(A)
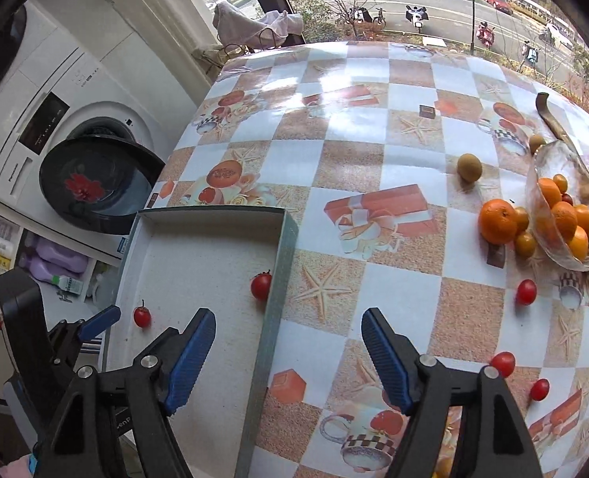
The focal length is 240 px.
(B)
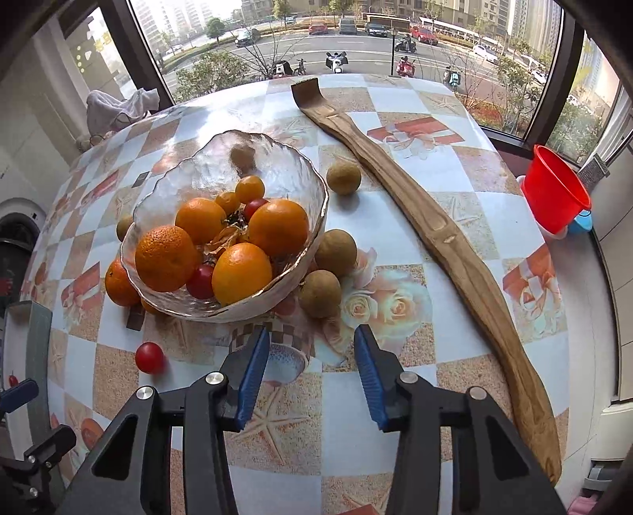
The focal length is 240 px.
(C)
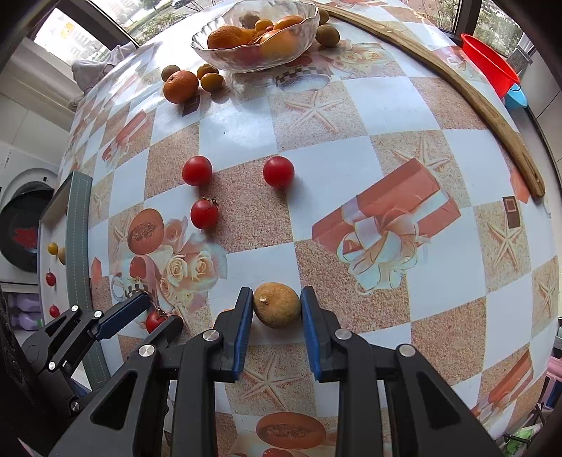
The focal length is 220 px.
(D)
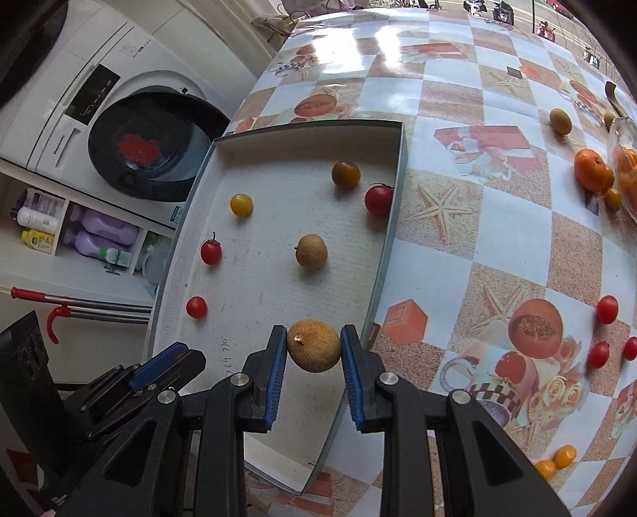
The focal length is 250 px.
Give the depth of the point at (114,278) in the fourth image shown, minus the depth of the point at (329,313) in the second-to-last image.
57.1 centimeters
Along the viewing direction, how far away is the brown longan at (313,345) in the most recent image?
10.8 centimeters
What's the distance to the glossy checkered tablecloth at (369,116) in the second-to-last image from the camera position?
13.1 centimeters
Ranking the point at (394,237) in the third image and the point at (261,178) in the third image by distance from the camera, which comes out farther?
the point at (261,178) in the third image
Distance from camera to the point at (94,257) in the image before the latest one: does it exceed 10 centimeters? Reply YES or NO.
YES
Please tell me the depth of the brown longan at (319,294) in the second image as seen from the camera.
12.4 centimeters
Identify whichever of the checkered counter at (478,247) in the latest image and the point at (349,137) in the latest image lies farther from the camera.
the point at (349,137) in the latest image
